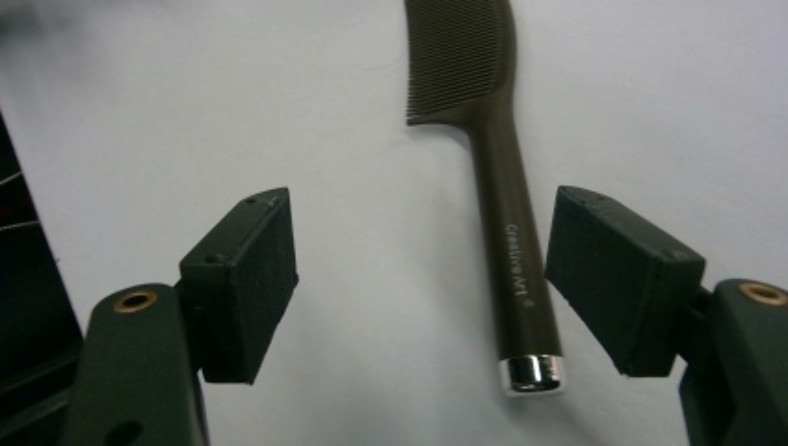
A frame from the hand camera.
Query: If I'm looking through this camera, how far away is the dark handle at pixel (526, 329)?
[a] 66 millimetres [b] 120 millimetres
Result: b
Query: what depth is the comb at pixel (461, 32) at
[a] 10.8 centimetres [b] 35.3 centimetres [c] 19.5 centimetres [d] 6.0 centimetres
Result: c
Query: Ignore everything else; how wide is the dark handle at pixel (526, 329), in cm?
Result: 1.7 centimetres
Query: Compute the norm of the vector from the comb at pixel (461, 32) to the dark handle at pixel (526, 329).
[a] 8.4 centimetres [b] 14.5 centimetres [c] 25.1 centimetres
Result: b
